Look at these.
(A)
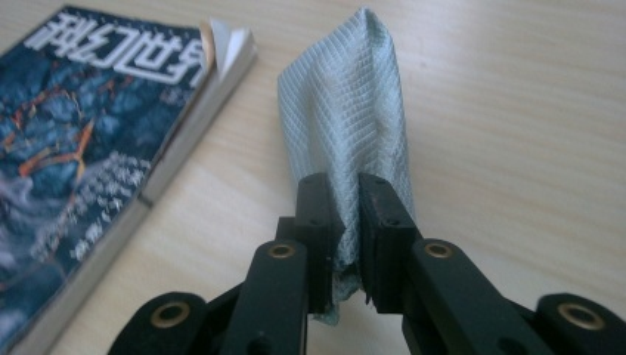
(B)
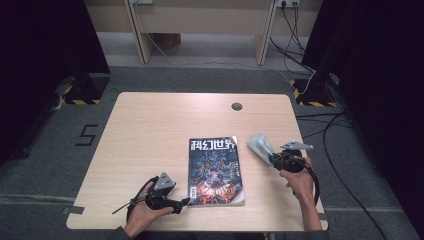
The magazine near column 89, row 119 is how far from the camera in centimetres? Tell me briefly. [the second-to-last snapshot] About 20cm from the camera.
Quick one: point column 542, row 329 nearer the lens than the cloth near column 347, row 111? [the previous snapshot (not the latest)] Yes.
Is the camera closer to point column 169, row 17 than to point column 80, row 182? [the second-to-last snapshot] No.
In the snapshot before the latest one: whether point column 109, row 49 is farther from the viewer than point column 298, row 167 Yes.
